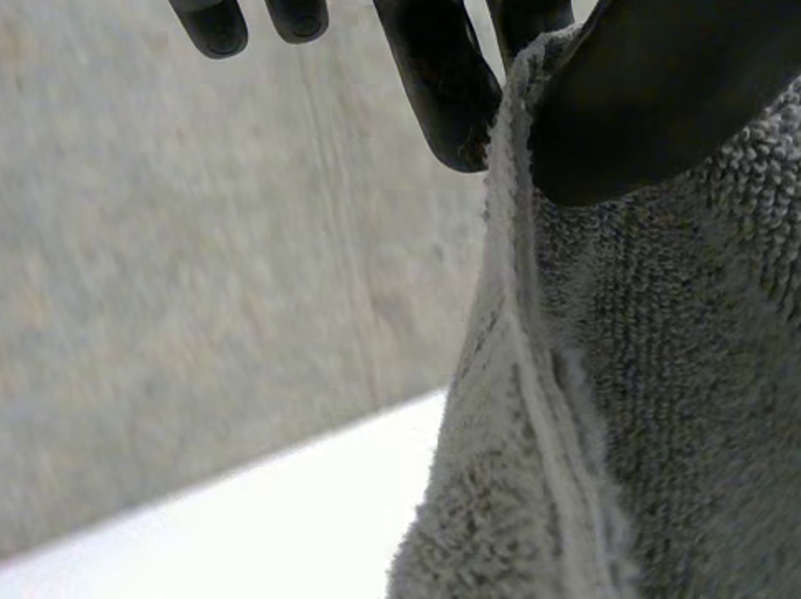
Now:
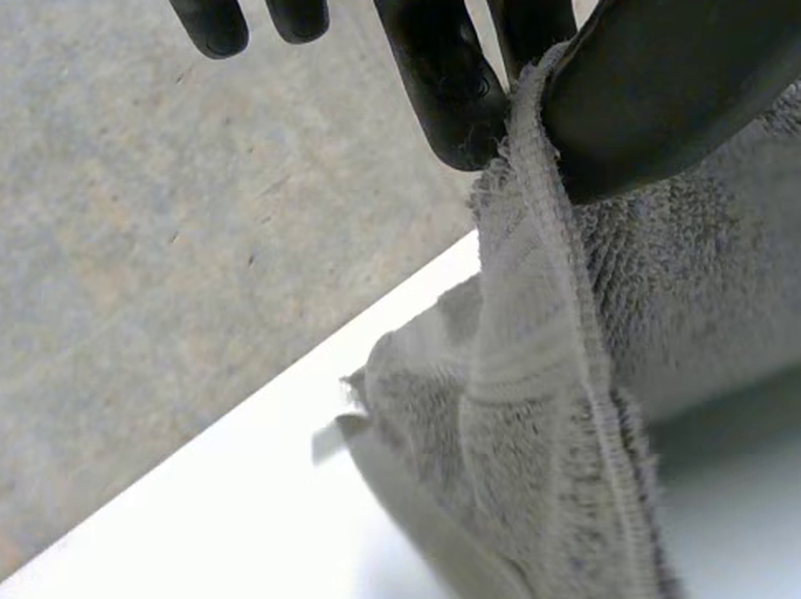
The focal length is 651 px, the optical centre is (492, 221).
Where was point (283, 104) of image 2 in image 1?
[238, 252]
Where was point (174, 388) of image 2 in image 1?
[14, 502]
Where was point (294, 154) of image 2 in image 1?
[231, 300]
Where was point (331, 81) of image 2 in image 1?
[290, 243]
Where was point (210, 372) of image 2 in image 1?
[60, 493]
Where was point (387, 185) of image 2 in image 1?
[307, 352]
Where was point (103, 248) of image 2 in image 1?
[7, 341]
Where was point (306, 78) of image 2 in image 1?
[268, 234]
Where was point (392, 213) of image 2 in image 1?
[302, 380]
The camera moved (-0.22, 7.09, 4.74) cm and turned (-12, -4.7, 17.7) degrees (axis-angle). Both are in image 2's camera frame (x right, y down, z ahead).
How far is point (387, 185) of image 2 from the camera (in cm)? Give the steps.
In image 1: (307, 352)
Lens distortion: small
With the camera's turn undone = (307, 352) rotated by (12, 4.7, -17.7) degrees = (393, 254)
Parallax in y = 254 - 185 = 69 px
Pixels from centre = 254 - 221 = 33 px
Depth = (focal length * move down - pixels from centre * move ahead) / parallax = (651 * 7.09 - 33 * 4.74) / 69 = (4615.59 - 156.42) / 69 = 4459.17 / 69 = 64.6 cm
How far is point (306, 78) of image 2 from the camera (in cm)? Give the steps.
In image 1: (268, 234)
Lens distortion: small
With the camera's turn undone = (268, 234) rotated by (12, 4.7, -17.7) degrees = (318, 159)
Parallax in y = 159 - 78 = 81 px
Pixels from centre = 159 - 221 = -62 px
Depth = (focal length * move down - pixels from centre * move ahead) / parallax = (651 * 7.09 - (-62) * 4.74) / 81 = (4615.59 - (-293.88)) / 81 = 4909.47 / 81 = 60.6 cm
